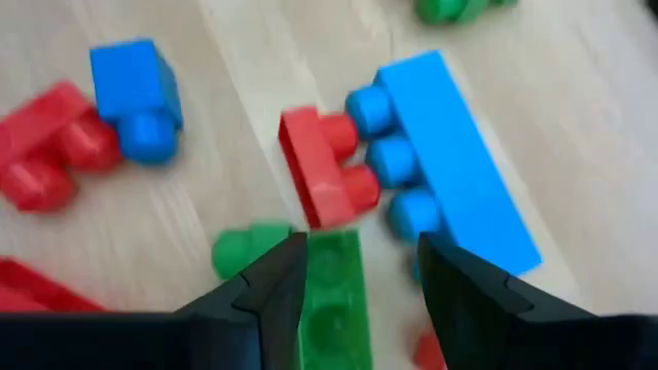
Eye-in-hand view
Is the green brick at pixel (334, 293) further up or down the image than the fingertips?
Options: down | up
down
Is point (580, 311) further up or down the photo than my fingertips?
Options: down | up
down
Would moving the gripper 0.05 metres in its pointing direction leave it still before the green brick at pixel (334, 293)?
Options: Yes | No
No
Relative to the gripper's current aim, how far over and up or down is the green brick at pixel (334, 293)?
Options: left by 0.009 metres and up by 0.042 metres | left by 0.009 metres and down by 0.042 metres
left by 0.009 metres and down by 0.042 metres
